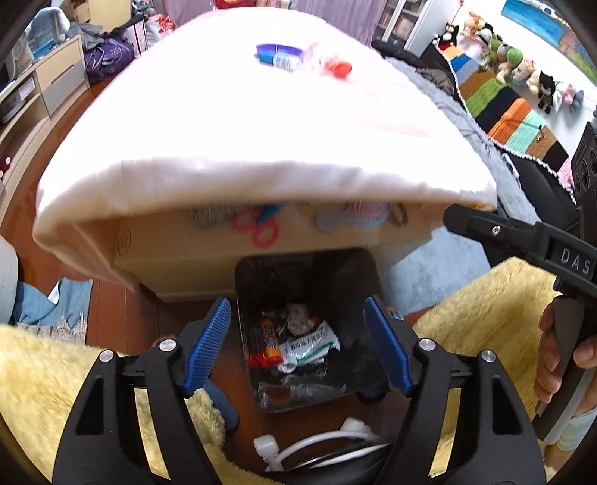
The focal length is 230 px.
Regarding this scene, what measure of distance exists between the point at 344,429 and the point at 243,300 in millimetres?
374

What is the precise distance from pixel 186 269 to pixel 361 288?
0.249m

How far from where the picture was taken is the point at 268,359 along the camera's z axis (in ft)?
1.295

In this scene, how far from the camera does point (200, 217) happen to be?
0.252m

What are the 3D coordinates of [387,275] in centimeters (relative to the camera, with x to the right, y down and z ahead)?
(23.4, 9.2, 57.1)

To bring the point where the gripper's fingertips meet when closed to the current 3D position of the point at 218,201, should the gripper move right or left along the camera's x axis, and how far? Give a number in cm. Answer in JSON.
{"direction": "left", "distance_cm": 5.7}

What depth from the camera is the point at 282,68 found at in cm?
23.6

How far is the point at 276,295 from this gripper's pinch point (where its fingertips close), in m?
0.319

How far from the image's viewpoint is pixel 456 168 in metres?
0.207

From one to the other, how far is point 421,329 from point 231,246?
0.313m

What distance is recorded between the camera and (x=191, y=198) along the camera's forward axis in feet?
0.476

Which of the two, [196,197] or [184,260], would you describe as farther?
[184,260]

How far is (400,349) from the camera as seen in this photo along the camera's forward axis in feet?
0.235

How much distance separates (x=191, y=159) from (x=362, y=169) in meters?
0.126

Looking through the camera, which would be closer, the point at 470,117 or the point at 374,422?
the point at 374,422

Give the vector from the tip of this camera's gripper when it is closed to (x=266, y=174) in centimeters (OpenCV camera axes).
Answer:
(-2.2, -8.0, 2.2)

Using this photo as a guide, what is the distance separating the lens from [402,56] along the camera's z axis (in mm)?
1206

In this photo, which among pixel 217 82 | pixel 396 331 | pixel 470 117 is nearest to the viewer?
pixel 396 331

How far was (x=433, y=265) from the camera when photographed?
0.621 metres

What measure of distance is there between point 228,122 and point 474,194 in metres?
0.266

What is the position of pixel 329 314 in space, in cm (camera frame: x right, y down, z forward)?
(5.9, 14.4, 43.1)

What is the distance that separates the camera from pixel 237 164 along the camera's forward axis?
0.145m

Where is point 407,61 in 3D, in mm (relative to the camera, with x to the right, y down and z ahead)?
(834, -1383, 1222)

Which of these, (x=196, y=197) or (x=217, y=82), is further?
(x=217, y=82)

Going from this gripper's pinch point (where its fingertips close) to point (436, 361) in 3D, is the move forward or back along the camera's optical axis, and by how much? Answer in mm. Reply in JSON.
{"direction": "back", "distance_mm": 69}

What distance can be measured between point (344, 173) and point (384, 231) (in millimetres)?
205

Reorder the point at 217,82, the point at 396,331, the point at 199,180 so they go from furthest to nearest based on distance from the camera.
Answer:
the point at 217,82, the point at 199,180, the point at 396,331
